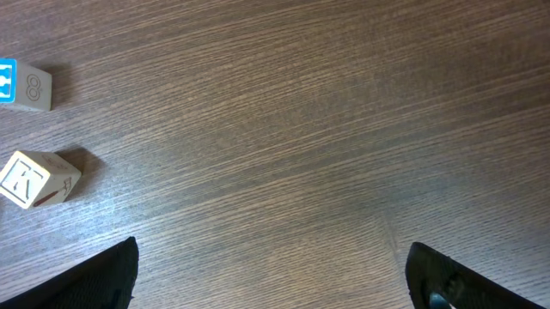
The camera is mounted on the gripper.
Q: In this picture, the cream cube at <39, 177> is left of the gripper or right?
(1) right (2) left
A: (2)
Q: How far forward of the tool tip is the cream cube at <39, 177>, along the tool axis?
(1) 5 cm (2) 9 cm
A: (2)
